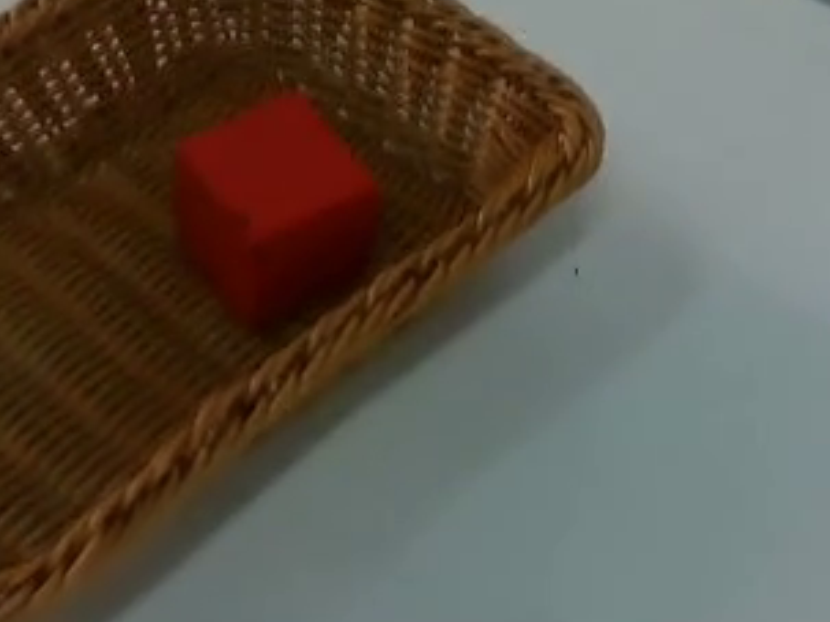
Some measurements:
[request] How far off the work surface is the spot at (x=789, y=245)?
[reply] 0.0 cm
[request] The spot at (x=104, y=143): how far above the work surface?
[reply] 1.6 cm
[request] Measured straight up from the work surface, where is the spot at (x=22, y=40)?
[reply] 6.4 cm
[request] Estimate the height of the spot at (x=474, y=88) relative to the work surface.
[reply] 4.8 cm
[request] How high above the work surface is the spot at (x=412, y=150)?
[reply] 1.6 cm
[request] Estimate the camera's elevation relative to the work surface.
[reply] 43.9 cm
